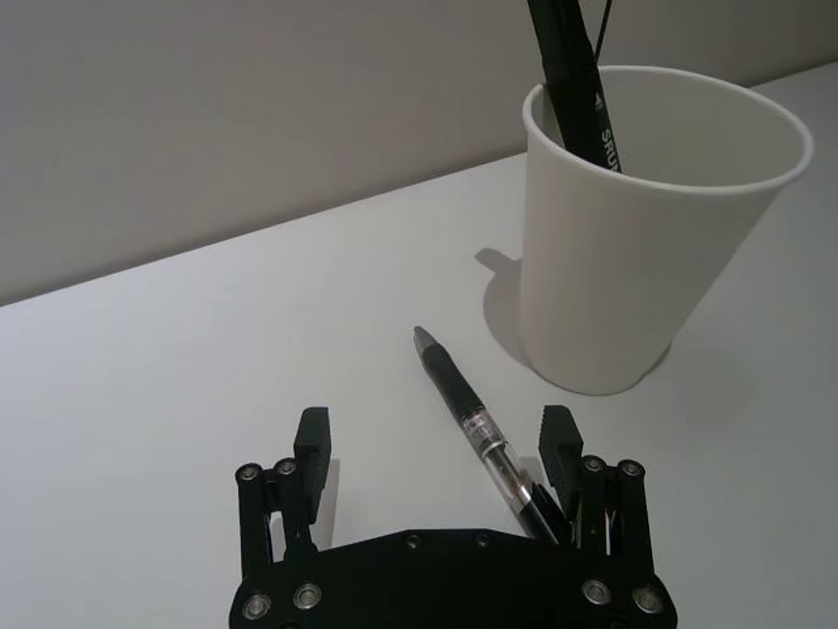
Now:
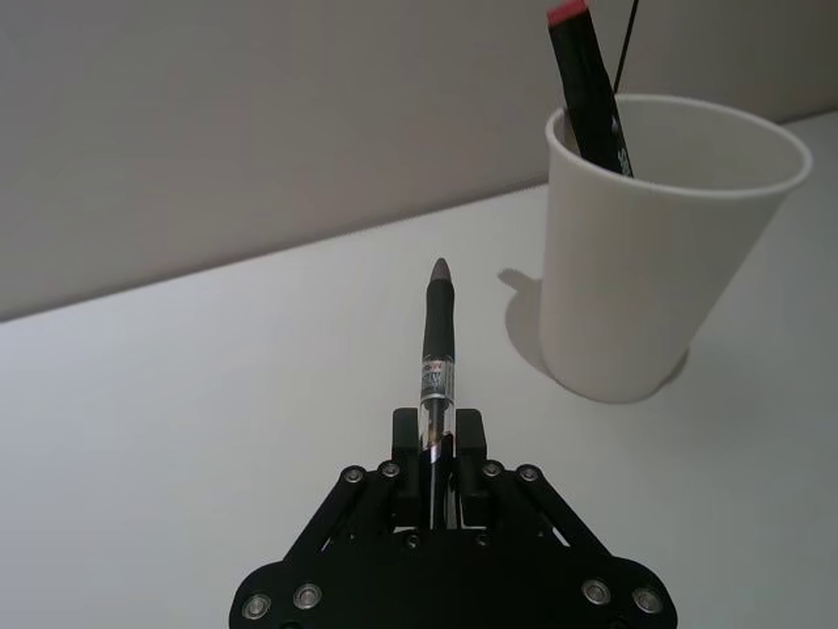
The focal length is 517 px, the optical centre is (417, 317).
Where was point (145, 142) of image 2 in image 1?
[83, 120]
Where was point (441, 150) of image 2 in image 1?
[413, 119]
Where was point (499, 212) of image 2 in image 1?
[476, 185]
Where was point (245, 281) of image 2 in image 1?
[206, 268]
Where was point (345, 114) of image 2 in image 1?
[306, 83]
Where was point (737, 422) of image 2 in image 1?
[720, 412]
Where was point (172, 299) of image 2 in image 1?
[127, 290]
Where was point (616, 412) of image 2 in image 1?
[597, 404]
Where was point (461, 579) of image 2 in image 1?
on the gripper
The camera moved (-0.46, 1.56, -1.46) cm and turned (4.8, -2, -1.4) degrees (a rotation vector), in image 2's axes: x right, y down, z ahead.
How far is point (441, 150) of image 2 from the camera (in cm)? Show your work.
Same point in image 1: (413, 119)
Lens distortion: small
With the camera's turn undone = (413, 119) rotated by (-4.8, 2, 1.4) degrees = (435, 167)
Disparity in y = 167 − 150 = 17 px
Pixels from centre = 167 − 317 = -150 px
Depth = (focal length × move down − pixels from centre × move ahead) ÷ disparity = (517 × 1.56 − (-150) × (-1.46)) ÷ 17 = (806.52 − 219) ÷ 17 = 587.52 ÷ 17 = 34.6 cm
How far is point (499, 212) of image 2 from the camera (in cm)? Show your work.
Same point in image 1: (476, 185)
Lens distortion: small
With the camera's turn undone = (476, 185) rotated by (-4.8, 2, 1.4) degrees = (496, 231)
Disparity in y = 231 − 212 = 19 px
Pixels from centre = 231 − 317 = -86 px
Depth = (focal length × move down − pixels from centre × move ahead) ÷ disparity = (517 × 1.56 − (-86) × (-1.46)) ÷ 19 = (806.52 − 125.56) ÷ 19 = 680.96 ÷ 19 = 35.8 cm
